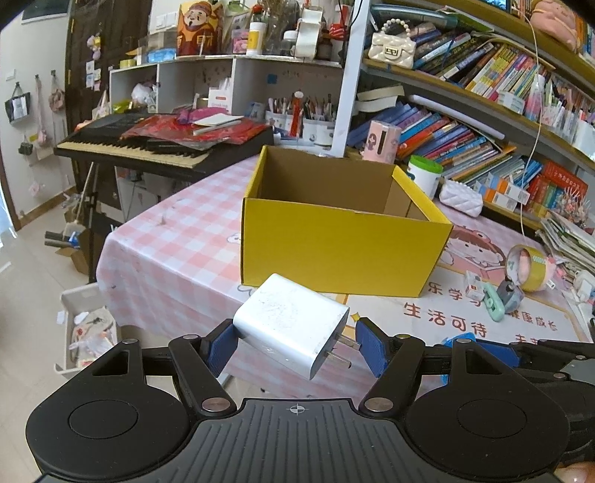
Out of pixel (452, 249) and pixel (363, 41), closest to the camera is pixel (452, 249).
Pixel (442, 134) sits 69.9 centimeters from the camera.
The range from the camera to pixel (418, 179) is 63.6 centimeters.
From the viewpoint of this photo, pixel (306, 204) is 27.4 centimeters away.
